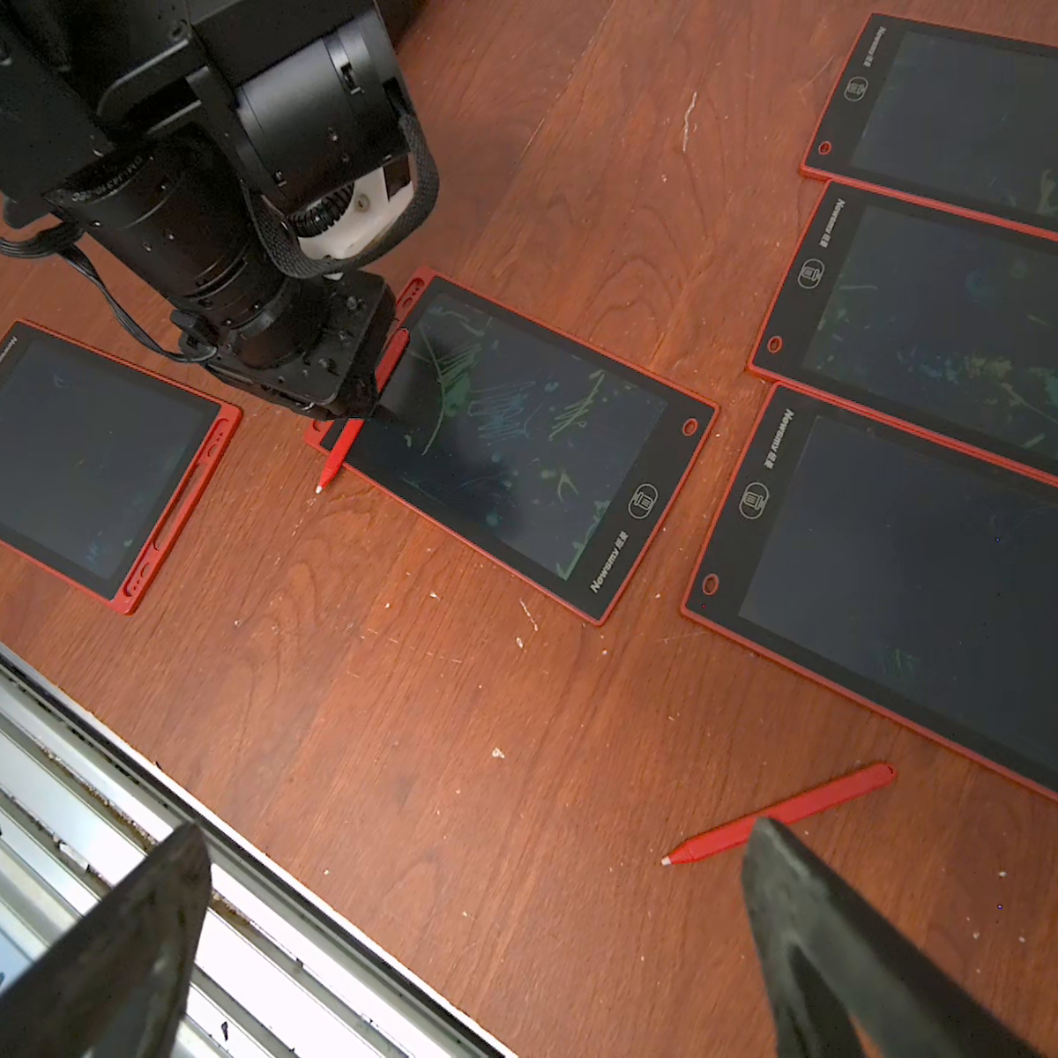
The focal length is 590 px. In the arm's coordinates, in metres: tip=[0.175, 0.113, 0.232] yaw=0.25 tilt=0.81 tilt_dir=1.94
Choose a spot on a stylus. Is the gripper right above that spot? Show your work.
Stylus: at (875, 777)
Spot straight below the gripper: (542, 782)
Offset right in the image ≈ 0.159 m
Offset up in the image ≈ 0.006 m
Image right, in the arm's axes = (cos(yaw), sin(yaw)) = (cos(0.25), sin(0.25)) = (0.969, 0.247)
Image up, in the arm's axes = (-sin(yaw), cos(yaw)) = (-0.247, 0.969)
Move = offset right × image right + offset up × image up = 0.159 × (0.969, 0.247) + 0.006 × (-0.247, 0.969) = (0.153, 0.045) m
Target = tip + move = (0.175, 0.113) + (0.153, 0.045) = (0.328, 0.158) m
Length of the move = √(0.153² + 0.045²) = 0.159 m
Lined up (within 0.02 m)? 0.159 ≥ 0.02, so no
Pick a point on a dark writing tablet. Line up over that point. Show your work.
Dark writing tablet: at (994, 607)
Spot straight below the gripper: (542, 782)
Offset right in the image ≈ 0.230 m
Offset up in the image ≈ 0.081 m
Image right, in the arm's axes = (cos(yaw), sin(yaw)) = (cos(0.25), sin(0.25)) = (0.969, 0.247)
Image up, in the arm's axes = (-sin(yaw), cos(yaw)) = (-0.247, 0.969)
Move = offset right × image right + offset up × image up = 0.230 × (0.969, 0.247) + 0.081 × (-0.247, 0.969) = (0.203, 0.135) m
Target = tip + move = (0.175, 0.113) + (0.203, 0.135) = (0.378, 0.248) m
Length of the move = √(0.203² + 0.135²) = 0.244 m
Lined up before the move (within 0.02 m)? 0.244 ≥ 0.02, so no
